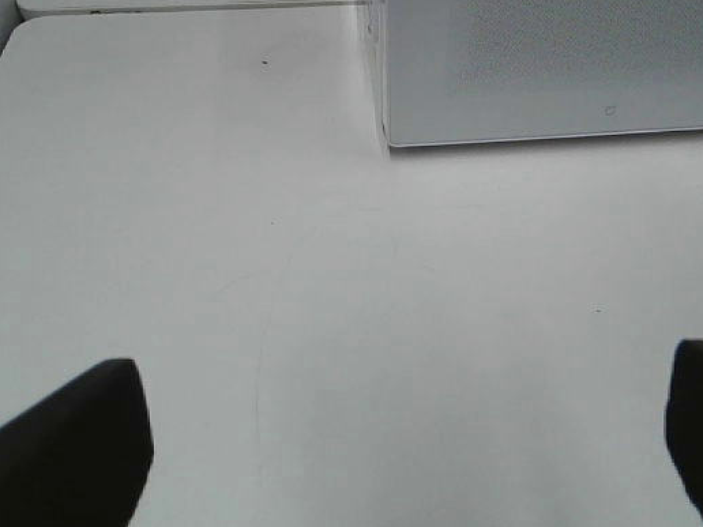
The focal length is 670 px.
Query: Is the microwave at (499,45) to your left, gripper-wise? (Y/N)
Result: N
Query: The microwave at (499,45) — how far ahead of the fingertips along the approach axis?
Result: 378 millimeters
